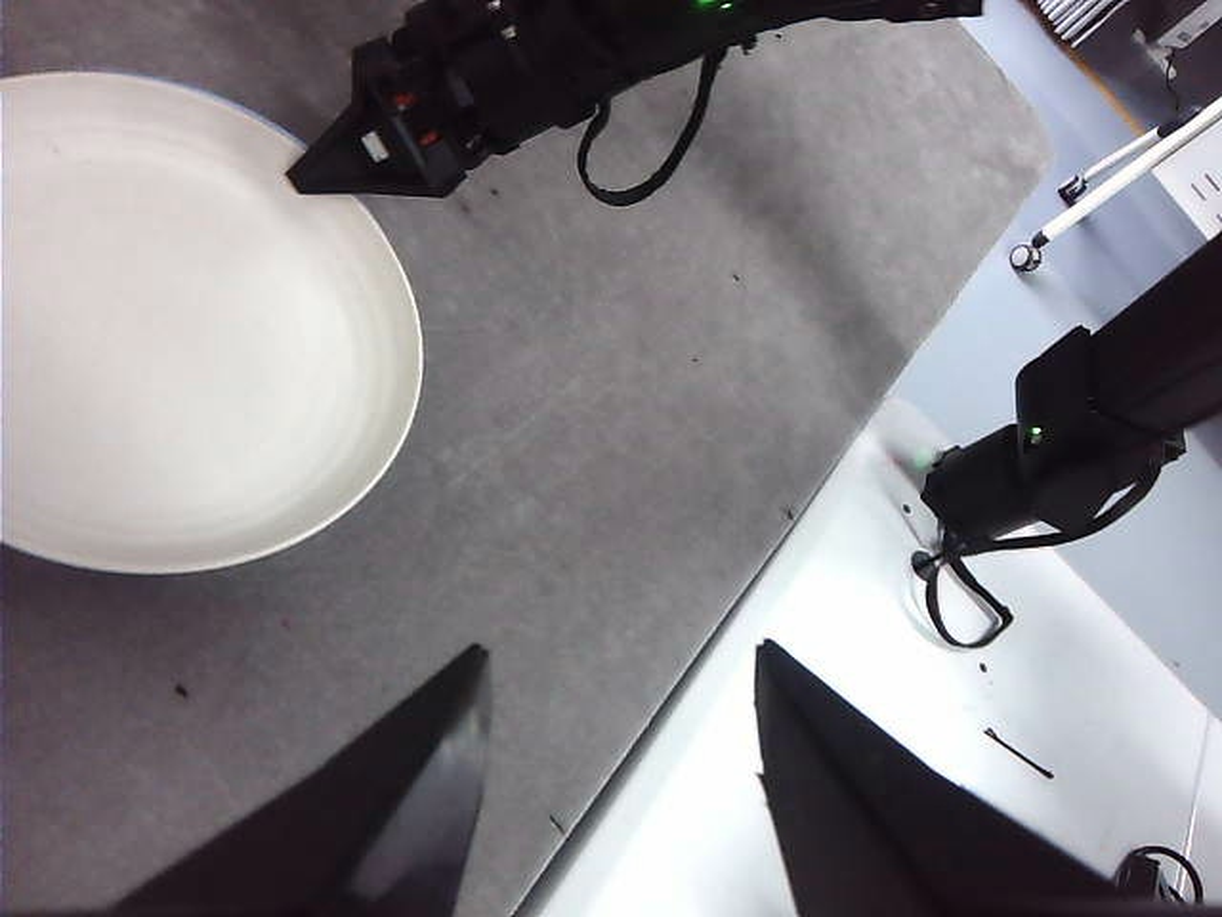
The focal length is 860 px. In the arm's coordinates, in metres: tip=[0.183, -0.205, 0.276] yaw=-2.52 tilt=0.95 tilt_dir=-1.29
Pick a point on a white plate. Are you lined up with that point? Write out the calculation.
White plate: at (214, 362)
Going straight down, the gripper lands at: (334, 848)
Gap right in the picture ~ -0.080 m
Gap up in the picture ~ 0.173 m
Picture right, in the arm's axes = (cos(yaw), sin(yaw)) = (cos(-2.52), sin(-2.52)) = (-0.813, -0.582)
Picture up, in the arm's axes = (-sin(yaw), cos(yaw)) = (0.582, -0.813)
Move = gap right * picture right + gap up * picture up = -0.080 * (-0.813, -0.582) + 0.173 * (0.582, -0.813) = (0.166, -0.094) m
Target = tip + move = (0.183, -0.205) + (0.166, -0.094) = (0.349, -0.299) m
Length of the move = sqrt(0.166**2 + (-0.094)**2) = 0.191 m
Lined up (within 0.02 m)? 0.191 >= 0.02, so no
